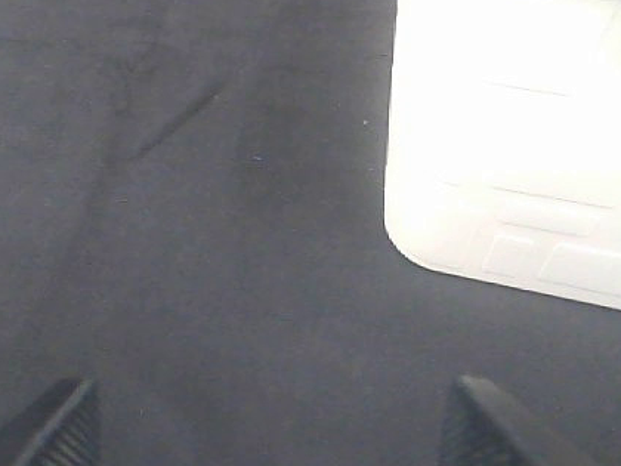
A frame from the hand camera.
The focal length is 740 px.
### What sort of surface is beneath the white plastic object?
A dark, cloth-like surface

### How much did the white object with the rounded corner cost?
Can't tell from the photo

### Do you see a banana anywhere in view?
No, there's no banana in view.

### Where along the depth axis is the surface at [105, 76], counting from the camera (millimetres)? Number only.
450

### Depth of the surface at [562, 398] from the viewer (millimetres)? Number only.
341

